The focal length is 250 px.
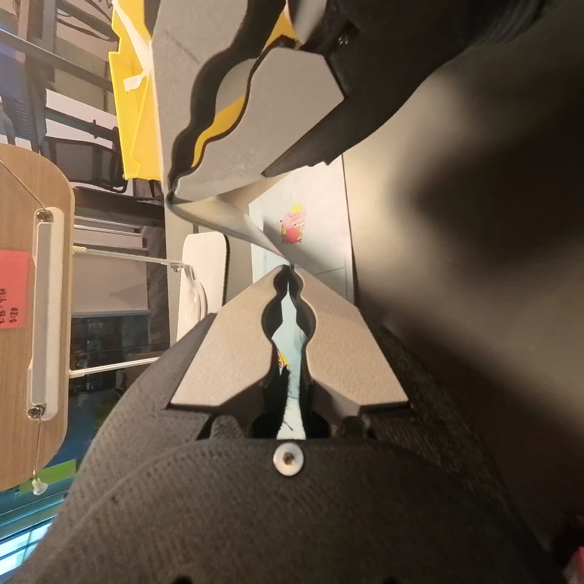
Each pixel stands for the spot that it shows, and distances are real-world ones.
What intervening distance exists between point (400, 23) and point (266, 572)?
12.0cm

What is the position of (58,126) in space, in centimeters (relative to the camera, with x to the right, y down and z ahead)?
(-268.4, -190.7, 282.1)

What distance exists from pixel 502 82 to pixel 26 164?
15.74 inches

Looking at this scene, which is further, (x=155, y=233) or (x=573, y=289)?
(x=155, y=233)

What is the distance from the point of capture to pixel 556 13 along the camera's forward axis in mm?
98

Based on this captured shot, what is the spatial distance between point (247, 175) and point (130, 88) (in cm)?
24.9

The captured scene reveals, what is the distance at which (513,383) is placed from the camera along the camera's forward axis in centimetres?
10.5

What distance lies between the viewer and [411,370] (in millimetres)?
73

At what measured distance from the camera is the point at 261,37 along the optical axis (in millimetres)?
89

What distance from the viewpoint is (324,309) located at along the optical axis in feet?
0.322

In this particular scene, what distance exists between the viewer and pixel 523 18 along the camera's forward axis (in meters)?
0.094

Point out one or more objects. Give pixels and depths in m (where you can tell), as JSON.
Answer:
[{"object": "taut strip", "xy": [227, 226], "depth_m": 0.135}, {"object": "pale blue sheet", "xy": [313, 202], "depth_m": 0.197}, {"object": "yellow bin", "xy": [132, 95]}, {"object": "grey table", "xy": [411, 252], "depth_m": 0.139}]

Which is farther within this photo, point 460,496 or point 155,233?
point 155,233

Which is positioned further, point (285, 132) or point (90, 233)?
point (90, 233)

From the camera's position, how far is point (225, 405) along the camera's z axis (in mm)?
64

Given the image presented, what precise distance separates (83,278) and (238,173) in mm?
4165

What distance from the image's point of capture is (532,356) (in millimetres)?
101

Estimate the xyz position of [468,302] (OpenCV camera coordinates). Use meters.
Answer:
(0.085, 0.005, 0.118)
